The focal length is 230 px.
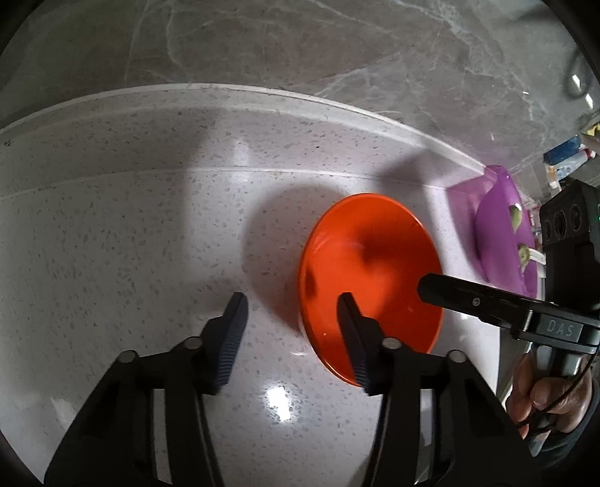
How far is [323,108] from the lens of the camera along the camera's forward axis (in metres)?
0.12

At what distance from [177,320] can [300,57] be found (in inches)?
5.28

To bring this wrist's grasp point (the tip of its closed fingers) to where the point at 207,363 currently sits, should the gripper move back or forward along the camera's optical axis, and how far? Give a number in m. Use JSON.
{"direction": "back", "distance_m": 0.064}

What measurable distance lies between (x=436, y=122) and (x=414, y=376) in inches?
7.51

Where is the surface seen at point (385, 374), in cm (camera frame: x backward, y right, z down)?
(-6.3, 3.0, 4.3)

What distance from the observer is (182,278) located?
10.8 cm

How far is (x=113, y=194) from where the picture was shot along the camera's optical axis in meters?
0.11

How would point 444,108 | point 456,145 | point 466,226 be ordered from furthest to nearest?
point 466,226 > point 456,145 > point 444,108

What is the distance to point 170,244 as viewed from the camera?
0.366ft

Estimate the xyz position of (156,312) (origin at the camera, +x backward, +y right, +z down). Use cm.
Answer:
(-9.6, -6.9, 3.5)

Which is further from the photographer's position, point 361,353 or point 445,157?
point 445,157

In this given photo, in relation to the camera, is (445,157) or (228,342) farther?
(445,157)

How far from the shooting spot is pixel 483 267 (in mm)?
278

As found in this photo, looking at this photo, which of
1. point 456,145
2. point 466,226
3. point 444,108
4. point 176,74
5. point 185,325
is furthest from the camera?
point 466,226

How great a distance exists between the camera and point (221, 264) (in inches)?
4.70

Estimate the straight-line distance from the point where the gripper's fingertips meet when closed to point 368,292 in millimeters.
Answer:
70

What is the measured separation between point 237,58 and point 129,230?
0.10 metres

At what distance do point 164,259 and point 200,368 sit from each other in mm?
66

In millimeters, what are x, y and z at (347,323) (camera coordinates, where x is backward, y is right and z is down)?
(-97, 23, 36)

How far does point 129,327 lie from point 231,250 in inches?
2.77

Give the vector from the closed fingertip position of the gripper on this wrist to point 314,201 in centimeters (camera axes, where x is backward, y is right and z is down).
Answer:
(-4.1, 1.5, -6.6)

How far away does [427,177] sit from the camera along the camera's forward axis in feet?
0.78

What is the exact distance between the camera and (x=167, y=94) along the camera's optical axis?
7.4 cm

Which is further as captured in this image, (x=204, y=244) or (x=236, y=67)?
(x=204, y=244)

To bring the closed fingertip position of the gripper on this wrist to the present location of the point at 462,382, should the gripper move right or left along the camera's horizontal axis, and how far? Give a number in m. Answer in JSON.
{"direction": "right", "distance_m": 0.054}

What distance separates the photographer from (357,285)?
16.9 cm

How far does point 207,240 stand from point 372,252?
0.402 feet
